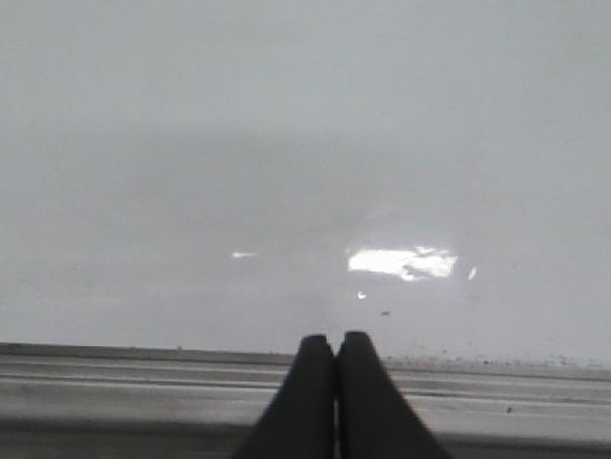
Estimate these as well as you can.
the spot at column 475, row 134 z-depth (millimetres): 163
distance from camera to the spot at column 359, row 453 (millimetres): 76
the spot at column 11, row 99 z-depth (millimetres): 164
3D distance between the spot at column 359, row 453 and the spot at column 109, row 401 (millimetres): 101
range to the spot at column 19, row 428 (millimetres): 164
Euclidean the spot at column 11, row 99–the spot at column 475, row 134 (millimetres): 117
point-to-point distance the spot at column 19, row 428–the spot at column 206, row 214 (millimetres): 69
